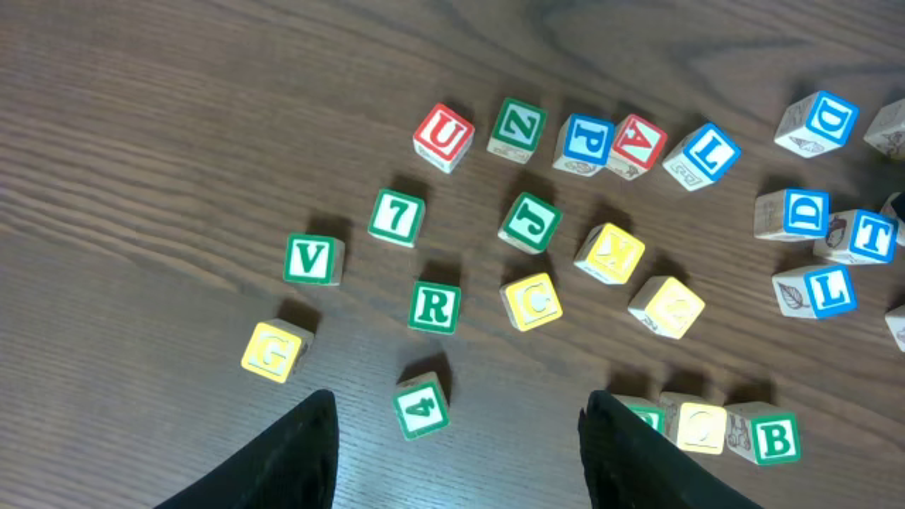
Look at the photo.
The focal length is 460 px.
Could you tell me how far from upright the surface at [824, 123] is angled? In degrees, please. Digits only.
89
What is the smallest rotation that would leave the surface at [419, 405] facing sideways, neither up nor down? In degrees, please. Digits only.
89
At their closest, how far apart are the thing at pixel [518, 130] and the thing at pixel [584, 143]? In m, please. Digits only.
0.013
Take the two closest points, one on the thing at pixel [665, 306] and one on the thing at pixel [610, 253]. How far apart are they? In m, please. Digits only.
0.018
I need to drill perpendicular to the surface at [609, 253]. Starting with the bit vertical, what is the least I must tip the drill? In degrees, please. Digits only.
2
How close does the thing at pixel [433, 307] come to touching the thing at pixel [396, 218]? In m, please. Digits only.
0.023
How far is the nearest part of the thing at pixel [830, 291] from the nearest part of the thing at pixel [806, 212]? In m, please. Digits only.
0.021
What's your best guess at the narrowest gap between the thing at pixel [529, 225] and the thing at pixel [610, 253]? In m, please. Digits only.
0.024
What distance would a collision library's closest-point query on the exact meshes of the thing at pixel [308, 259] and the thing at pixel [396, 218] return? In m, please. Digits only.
0.021
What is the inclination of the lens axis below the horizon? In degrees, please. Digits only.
86
